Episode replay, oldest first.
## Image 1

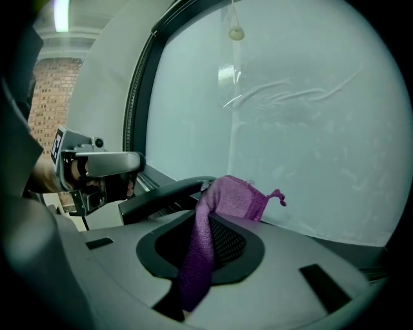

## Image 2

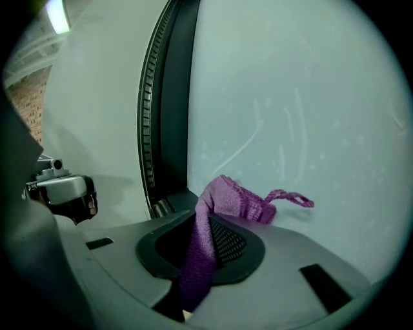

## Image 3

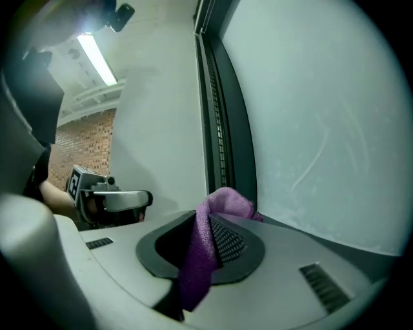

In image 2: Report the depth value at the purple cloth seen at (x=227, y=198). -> 11.0 cm
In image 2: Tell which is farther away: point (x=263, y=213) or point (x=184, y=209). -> point (x=184, y=209)
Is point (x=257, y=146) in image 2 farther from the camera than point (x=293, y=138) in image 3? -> no
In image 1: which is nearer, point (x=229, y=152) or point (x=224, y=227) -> point (x=224, y=227)
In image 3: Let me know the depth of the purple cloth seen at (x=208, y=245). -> 8.4 cm
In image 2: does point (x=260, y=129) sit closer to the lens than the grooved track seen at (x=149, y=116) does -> yes
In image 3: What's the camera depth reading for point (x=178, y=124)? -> 28.8 cm
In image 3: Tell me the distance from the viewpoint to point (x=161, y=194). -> 27.2 cm
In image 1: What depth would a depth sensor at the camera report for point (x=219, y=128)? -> 16.7 cm
